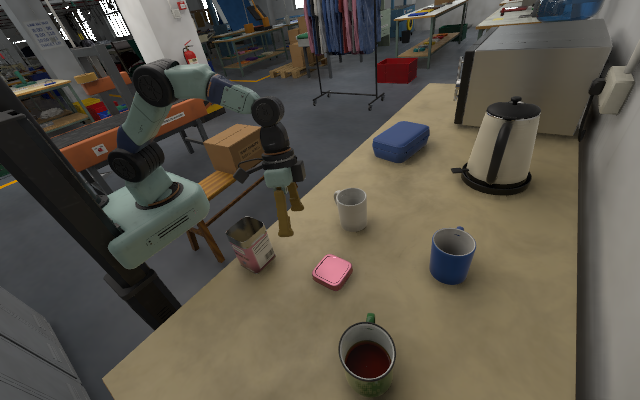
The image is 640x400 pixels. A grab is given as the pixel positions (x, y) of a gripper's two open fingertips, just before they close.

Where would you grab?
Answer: [[335, 207], [368, 204]]

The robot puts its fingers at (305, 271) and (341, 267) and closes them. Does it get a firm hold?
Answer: No

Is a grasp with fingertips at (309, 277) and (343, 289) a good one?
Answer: Yes

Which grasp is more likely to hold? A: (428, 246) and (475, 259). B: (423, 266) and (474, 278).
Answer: A

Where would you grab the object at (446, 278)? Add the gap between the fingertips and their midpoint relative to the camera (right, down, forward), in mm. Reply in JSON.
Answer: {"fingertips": [[428, 245], [476, 257]], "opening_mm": 90, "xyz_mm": [271, 107, 560]}

